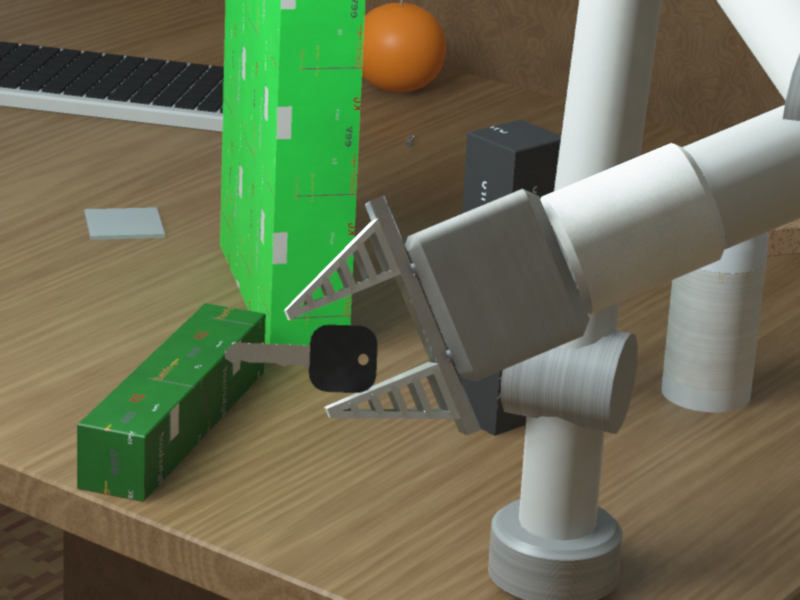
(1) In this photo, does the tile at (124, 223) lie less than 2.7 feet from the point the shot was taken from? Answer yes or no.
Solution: No
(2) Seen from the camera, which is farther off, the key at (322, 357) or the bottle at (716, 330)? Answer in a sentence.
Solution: It's the bottle.
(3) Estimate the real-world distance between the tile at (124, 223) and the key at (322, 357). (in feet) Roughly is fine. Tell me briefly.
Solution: Around 3 feet, point to point.
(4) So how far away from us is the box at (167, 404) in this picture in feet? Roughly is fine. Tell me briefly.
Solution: About 5 feet.
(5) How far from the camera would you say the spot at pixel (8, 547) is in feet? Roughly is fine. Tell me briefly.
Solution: About 10 feet.
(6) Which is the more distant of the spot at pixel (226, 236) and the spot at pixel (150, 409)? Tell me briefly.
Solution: The spot at pixel (226, 236).
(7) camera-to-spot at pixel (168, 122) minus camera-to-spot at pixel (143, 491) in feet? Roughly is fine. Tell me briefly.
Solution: Roughly 2 feet farther from the camera.
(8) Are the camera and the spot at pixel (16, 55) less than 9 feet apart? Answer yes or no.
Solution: Yes
